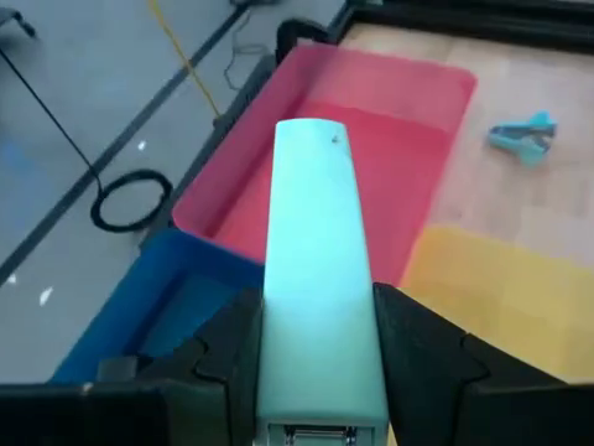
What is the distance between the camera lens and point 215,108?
1760 millimetres

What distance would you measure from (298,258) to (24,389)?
7.5 centimetres

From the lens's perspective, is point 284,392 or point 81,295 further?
point 81,295

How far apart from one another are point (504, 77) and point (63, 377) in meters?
0.513

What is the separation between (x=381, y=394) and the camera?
0.082 m

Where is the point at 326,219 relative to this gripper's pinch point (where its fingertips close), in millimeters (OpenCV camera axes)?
(4, -21, 5)

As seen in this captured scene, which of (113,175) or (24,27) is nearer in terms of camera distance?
(113,175)

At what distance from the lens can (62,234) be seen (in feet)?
4.815

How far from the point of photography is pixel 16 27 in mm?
2426

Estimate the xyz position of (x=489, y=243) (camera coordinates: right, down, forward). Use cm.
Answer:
(13.1, 1.4, 28.0)

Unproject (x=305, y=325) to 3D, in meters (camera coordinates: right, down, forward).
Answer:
(0.002, 0.023, 0.091)

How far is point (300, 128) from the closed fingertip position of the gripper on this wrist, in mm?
64

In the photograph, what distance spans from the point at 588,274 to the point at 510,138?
14.2cm

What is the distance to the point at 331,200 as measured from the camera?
120 millimetres

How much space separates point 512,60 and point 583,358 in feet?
1.116

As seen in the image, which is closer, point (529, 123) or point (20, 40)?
point (529, 123)

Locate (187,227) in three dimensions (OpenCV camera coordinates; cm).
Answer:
(-9.3, 0.4, 33.6)

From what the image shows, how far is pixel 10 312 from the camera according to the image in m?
1.304

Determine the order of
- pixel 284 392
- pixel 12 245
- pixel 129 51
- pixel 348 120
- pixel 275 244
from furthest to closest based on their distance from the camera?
pixel 129 51, pixel 12 245, pixel 348 120, pixel 275 244, pixel 284 392

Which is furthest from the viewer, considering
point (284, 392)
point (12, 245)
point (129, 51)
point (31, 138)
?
point (129, 51)

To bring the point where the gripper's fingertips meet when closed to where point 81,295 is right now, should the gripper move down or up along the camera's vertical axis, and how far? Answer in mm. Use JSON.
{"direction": "down", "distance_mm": 225}

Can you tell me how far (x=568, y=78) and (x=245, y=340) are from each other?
513 millimetres

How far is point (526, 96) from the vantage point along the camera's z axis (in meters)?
0.442

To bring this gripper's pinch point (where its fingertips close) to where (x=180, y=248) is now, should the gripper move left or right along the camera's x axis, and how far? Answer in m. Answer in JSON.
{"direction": "left", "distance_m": 0.099}

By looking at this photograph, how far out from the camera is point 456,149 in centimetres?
41.2

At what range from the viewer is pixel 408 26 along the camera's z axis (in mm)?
528

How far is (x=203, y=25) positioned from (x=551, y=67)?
210.2cm
